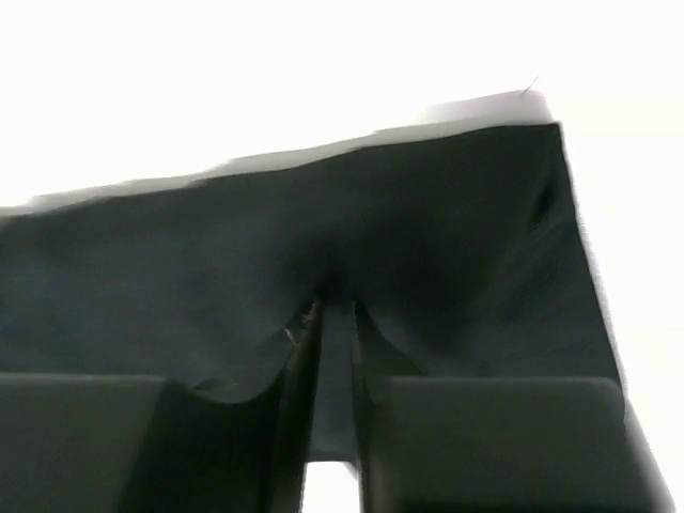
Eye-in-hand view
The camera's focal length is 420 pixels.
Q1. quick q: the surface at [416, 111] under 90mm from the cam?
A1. Nope.

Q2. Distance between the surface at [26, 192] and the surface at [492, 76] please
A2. Roughly 172mm.

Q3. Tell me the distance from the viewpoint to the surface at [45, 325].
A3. Roughly 176mm.

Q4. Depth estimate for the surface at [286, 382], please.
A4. Roughly 79mm.

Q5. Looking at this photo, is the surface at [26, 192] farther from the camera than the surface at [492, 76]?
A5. Yep.

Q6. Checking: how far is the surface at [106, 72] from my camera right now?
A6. Roughly 122mm.

